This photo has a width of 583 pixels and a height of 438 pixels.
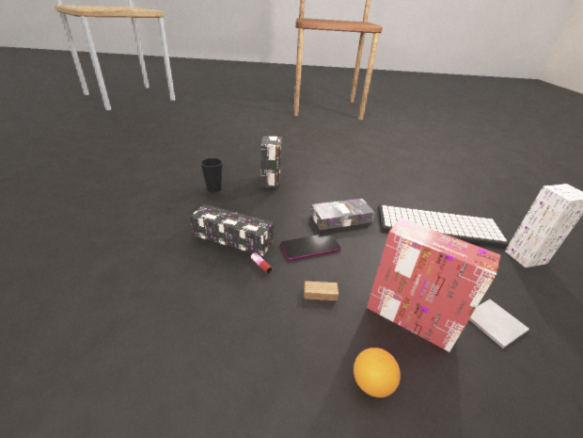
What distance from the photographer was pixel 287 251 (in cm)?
81.9

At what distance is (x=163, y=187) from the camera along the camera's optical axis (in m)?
1.06

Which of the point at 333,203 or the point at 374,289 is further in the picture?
the point at 333,203

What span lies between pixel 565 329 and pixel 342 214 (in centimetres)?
56.0

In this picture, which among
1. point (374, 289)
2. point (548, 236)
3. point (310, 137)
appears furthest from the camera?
point (310, 137)

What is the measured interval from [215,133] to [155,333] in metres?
1.12

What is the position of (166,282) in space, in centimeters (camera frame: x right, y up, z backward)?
(-28.8, -14.5, -71.7)

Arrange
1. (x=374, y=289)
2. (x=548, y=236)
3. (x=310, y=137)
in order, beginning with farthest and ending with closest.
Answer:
(x=310, y=137)
(x=548, y=236)
(x=374, y=289)

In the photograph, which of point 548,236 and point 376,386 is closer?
point 376,386

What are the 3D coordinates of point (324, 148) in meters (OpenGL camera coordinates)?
(0.152, 0.323, -1.435)

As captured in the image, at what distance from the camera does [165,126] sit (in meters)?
1.55

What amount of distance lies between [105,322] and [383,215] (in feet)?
2.55

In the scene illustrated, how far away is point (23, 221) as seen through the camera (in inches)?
34.18

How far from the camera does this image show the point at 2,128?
1416 millimetres

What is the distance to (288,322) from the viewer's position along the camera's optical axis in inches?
25.44

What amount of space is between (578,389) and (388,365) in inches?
14.56

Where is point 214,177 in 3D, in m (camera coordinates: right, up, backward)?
(-0.251, 0.136, -1.021)

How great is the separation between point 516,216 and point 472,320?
0.56 m

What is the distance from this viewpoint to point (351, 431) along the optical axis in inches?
19.17

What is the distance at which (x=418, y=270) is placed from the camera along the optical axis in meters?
0.57

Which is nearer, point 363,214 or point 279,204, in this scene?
point 363,214

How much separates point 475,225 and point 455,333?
485 mm

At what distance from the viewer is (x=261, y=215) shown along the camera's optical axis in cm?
96.3
